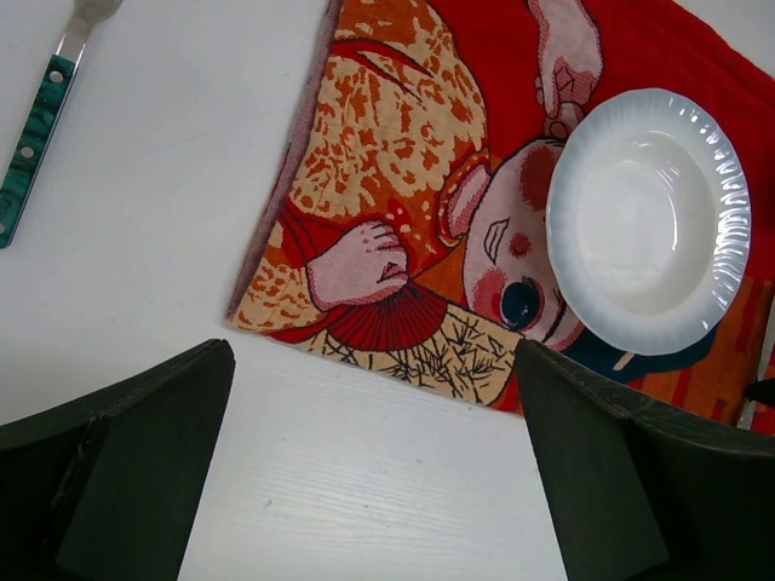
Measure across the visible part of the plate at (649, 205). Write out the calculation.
Actual size ≈ 20.5 cm
Edges: (648, 90), (648, 355)
Apparent size = 355 - 90 = 265 px
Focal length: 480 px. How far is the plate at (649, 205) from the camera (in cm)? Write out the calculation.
Distance from the camera = focal length × actual size / apparent size = 480 × 20.5 / 265 = 37.1 cm
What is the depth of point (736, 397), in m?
0.454
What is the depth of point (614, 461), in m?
0.086
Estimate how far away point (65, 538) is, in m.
0.075
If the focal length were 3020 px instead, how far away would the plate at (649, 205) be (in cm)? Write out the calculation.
Distance from the camera = focal length × actual size / apparent size = 3020 × 20.5 / 265 = 233.6 cm
